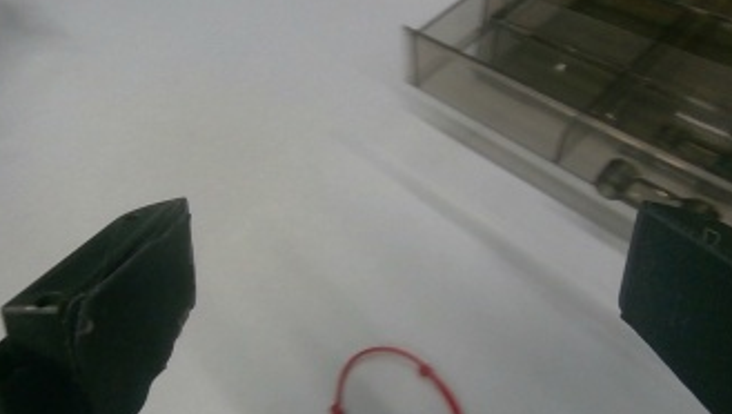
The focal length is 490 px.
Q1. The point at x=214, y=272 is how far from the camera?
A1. 20.9 centimeters

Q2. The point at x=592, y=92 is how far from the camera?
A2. 22.7 centimeters

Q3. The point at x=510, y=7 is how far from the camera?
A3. 23.3 centimeters

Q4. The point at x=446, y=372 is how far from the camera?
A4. 17.6 centimeters

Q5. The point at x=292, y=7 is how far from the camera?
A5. 34.1 centimeters

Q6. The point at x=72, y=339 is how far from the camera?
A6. 5.9 centimeters

